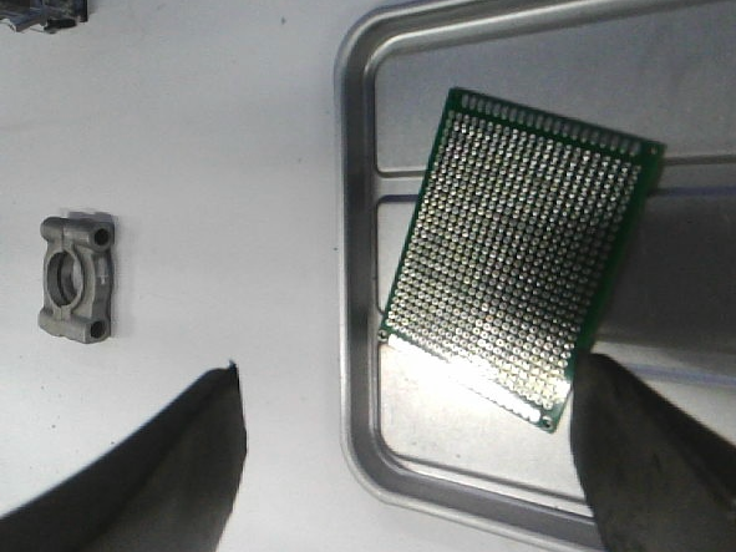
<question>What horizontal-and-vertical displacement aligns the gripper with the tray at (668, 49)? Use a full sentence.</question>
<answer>Depth aside, aligning with the tray needs a move of 6.4 centimeters to the right and 6.2 centimeters up.</answer>
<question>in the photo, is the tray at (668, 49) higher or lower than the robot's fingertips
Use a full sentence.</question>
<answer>The tray at (668, 49) is higher in the photo.</answer>
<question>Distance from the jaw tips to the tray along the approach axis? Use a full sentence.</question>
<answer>The approach depth from the fingertips to the tray is about 5.6 centimeters.</answer>
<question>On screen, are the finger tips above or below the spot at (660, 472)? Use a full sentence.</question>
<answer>In the camera image, the finger tips are above the spot at (660, 472).</answer>
